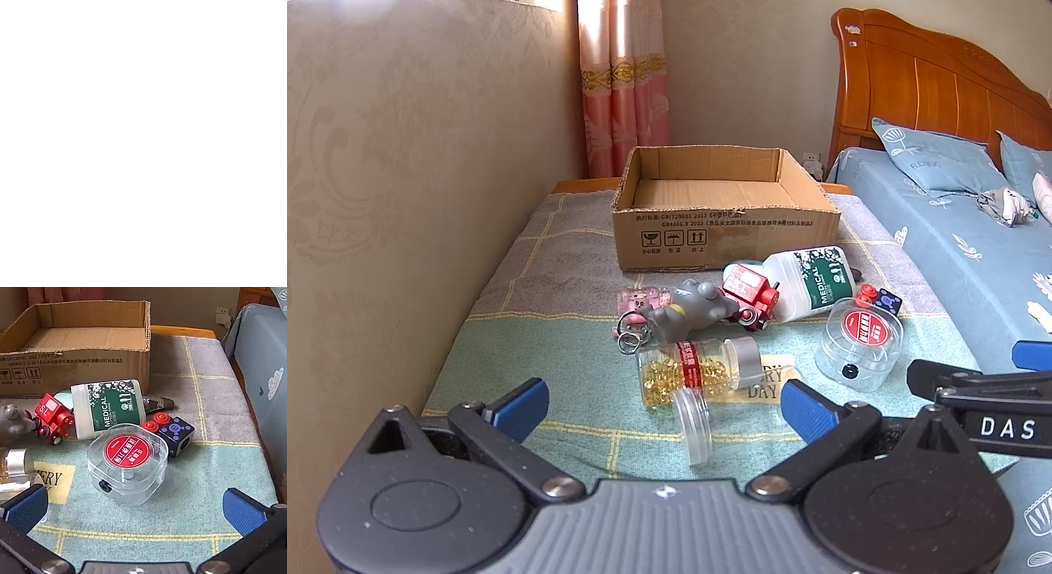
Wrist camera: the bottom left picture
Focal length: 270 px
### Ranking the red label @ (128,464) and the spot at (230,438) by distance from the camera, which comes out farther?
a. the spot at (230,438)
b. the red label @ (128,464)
a

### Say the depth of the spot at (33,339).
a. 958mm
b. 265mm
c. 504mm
c

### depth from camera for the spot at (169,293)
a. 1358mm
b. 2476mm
a

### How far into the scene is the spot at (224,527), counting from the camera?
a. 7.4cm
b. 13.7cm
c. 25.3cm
c

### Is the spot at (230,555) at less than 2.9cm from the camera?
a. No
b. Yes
a

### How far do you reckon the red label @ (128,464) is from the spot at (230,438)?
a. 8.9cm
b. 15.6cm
b

